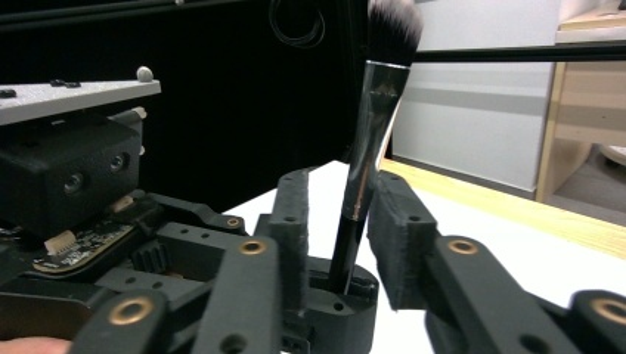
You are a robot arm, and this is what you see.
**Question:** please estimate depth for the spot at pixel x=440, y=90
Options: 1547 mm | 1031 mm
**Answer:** 1547 mm

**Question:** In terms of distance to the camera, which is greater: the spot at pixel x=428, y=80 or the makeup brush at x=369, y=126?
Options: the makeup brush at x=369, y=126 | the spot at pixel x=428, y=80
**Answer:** the spot at pixel x=428, y=80

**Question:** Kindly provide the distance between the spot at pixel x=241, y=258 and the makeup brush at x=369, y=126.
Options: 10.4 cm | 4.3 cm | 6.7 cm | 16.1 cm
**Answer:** 4.3 cm

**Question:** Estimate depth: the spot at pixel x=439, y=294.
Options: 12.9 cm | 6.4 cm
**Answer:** 6.4 cm

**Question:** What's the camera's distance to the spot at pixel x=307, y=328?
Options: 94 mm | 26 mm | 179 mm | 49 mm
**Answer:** 94 mm

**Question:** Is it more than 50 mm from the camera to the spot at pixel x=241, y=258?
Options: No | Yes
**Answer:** Yes

